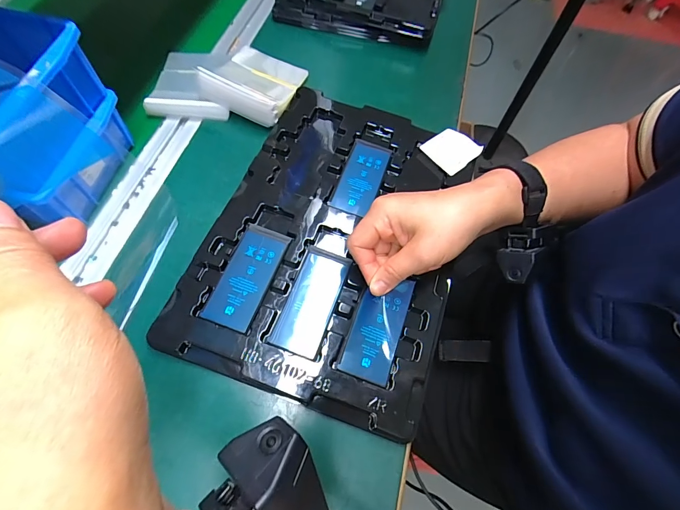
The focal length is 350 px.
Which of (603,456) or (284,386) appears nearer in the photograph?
(603,456)

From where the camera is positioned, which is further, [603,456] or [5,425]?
[603,456]

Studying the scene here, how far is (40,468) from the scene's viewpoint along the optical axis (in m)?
0.070

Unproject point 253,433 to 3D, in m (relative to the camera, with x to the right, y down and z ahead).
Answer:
(-0.037, 0.077, 0.150)

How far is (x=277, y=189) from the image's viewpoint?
0.357 m

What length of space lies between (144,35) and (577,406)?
4.067 ft

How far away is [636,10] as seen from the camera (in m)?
1.833

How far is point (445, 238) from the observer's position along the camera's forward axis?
267mm

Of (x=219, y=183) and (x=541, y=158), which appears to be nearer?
(x=541, y=158)

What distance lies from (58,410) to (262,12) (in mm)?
586

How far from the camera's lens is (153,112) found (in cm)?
40.3

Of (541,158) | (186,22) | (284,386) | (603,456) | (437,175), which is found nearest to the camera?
(603,456)

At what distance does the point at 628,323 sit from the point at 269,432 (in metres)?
0.222

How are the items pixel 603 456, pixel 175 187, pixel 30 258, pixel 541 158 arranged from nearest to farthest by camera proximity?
pixel 30 258, pixel 603 456, pixel 541 158, pixel 175 187

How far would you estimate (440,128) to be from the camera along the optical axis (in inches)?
17.07

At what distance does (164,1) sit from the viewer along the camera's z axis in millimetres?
883

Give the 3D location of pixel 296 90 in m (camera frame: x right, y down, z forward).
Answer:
(-0.053, -0.201, 0.428)

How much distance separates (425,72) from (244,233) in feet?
1.201

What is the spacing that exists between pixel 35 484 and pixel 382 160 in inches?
14.60

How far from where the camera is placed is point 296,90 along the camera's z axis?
1.403 ft

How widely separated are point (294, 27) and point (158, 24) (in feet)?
2.234

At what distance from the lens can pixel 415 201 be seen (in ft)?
0.913

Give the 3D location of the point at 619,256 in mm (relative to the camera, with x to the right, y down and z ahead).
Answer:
(187, 1, 234)
